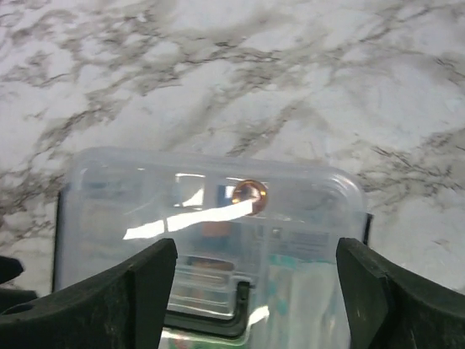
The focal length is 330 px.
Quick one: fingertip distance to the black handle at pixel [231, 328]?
3.9 inches
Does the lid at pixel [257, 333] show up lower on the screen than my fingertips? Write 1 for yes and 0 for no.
1
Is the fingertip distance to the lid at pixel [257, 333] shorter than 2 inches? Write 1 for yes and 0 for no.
0
